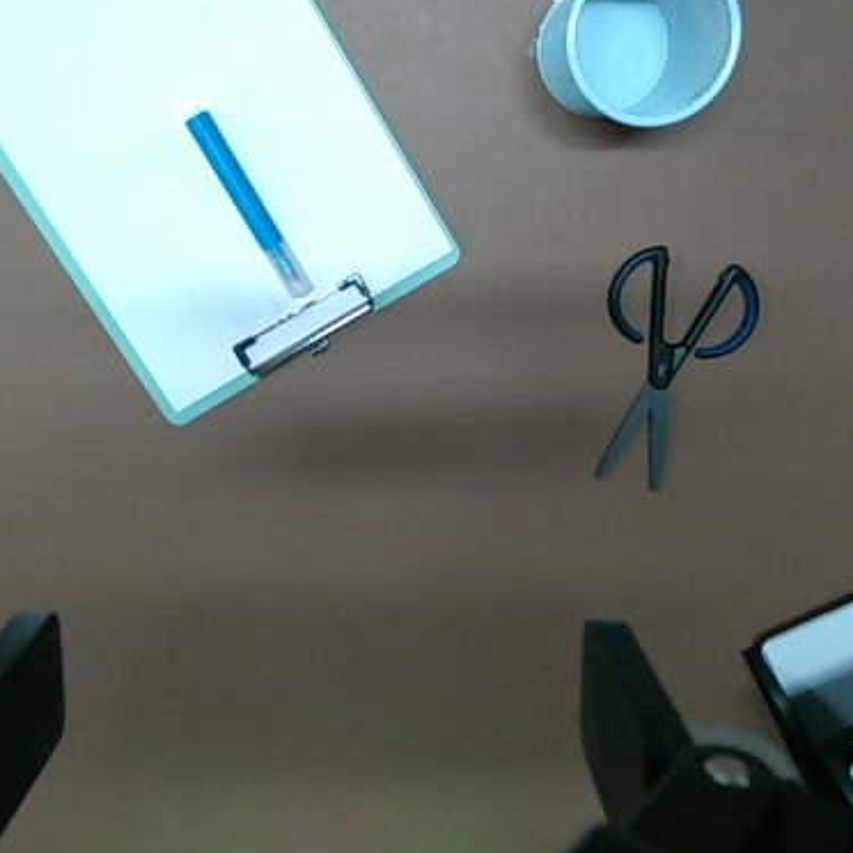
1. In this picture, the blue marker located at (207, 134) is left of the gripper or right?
left
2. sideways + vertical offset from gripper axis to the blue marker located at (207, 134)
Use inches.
left: 3.7 in / up: 5.0 in
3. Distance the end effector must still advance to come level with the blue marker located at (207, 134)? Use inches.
15.3 in
